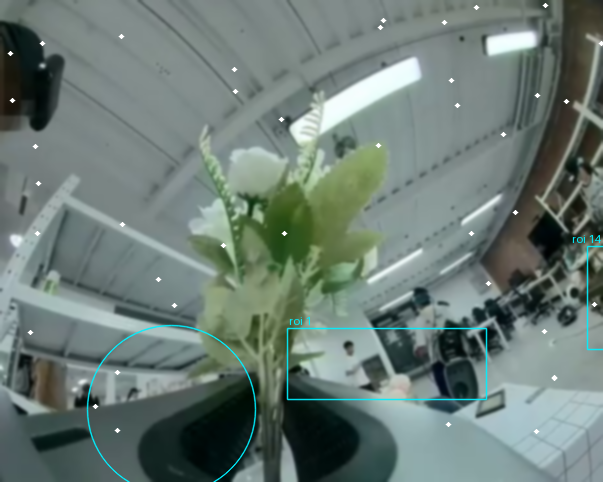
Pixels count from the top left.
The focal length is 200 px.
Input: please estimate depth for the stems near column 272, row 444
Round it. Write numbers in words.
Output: six centimetres
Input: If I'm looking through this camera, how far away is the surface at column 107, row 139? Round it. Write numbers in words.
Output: one hundred eight centimetres
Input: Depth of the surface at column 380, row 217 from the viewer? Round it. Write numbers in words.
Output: two hundred eighty centimetres
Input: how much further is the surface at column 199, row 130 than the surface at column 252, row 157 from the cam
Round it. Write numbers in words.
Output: one hundred thirty-one centimetres
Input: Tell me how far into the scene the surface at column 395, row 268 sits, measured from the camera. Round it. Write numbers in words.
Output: three hundred sixty-eight centimetres
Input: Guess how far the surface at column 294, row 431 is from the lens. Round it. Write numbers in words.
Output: seven centimetres
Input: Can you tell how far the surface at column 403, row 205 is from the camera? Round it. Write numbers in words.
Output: two hundred eighty centimetres
